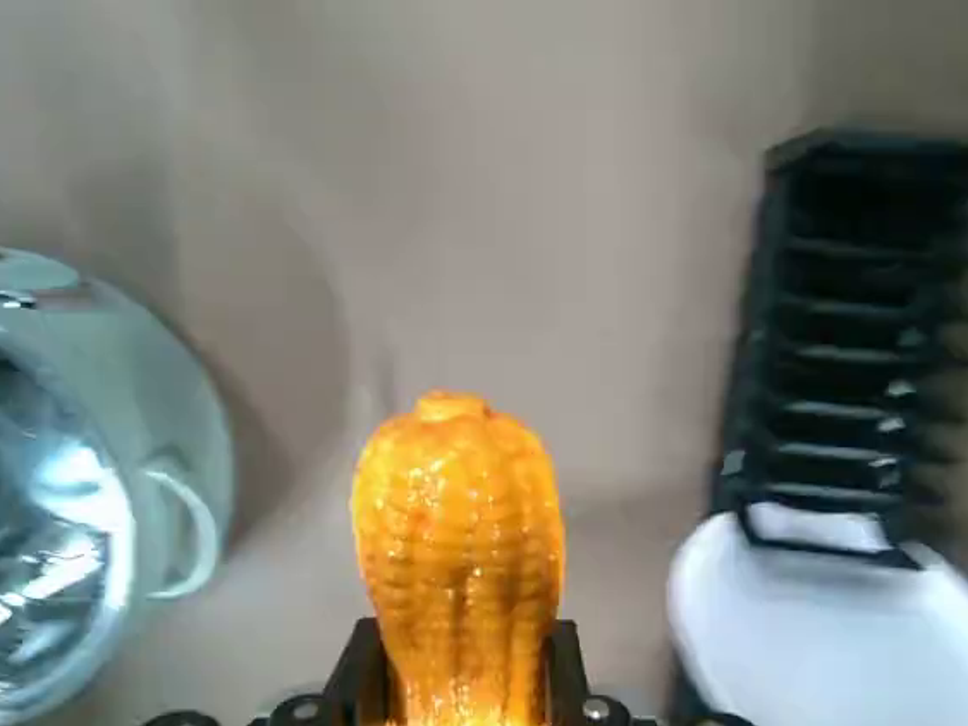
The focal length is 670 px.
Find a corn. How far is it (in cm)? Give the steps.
Pixel: (456, 515)
Endpoints: (375, 609), (556, 609)
Span in the image = 556 - 375 = 181 px
Real span ≈ 3.6 cm
Distance from the camera = focal length * real span / span in the image = 670 * 3.6 / 181 = 13.3 cm
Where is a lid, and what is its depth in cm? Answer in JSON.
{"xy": [43, 520], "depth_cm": 41.0}
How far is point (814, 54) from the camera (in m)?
0.384
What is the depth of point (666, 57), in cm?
38.7
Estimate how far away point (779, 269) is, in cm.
38.2
